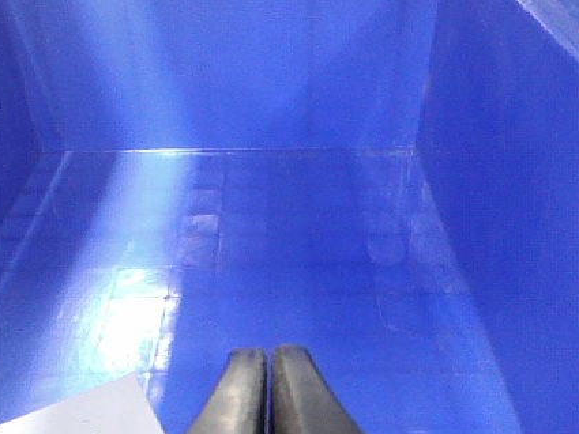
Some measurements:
1. For the log: distance between the surface at (576,350) and the surface at (203,242)?
0.245m
2. The surface at (203,242) — depth?
0.442m
3. Need the farther of the surface at (180,159) and the surface at (21,274) from the camera.
the surface at (180,159)
4. The surface at (576,350) vs the surface at (488,76): is the first one farther from the camera? Reply YES or NO.
NO
